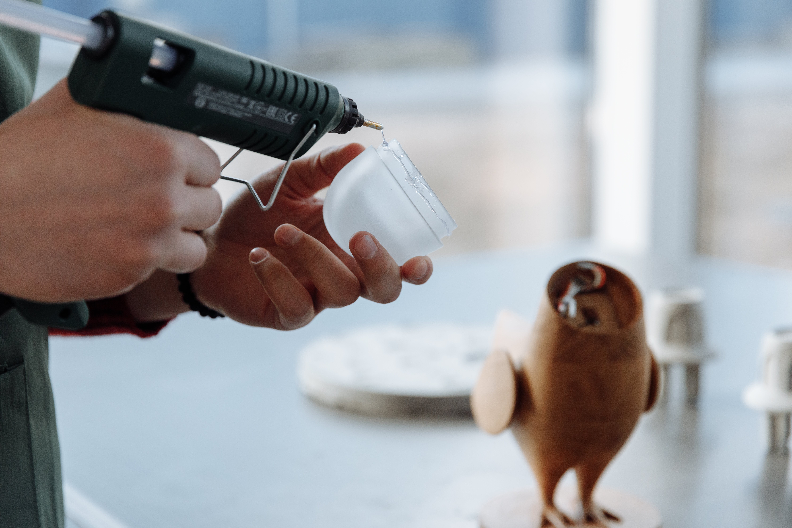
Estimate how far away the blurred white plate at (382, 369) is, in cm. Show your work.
Edges: (296, 368), (481, 368)
Physical size ≈ 16.5 cm
Size in pixels = 481 - 296 = 185 px
Focal length ≈ 2190 px
Distance from the camera = focal length × physical size / size in pixels = 2190 × 16.5 / 185 = 195.3 cm
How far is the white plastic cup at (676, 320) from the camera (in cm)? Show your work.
Edges: (677, 286), (677, 345)
Physical size ≈ 5.1 cm
Size in pixels = 345 - 286 = 59 px
Distance from the camera = focal length × physical size / size in pixels = 2190 × 5.1 / 59 = 189.3 cm
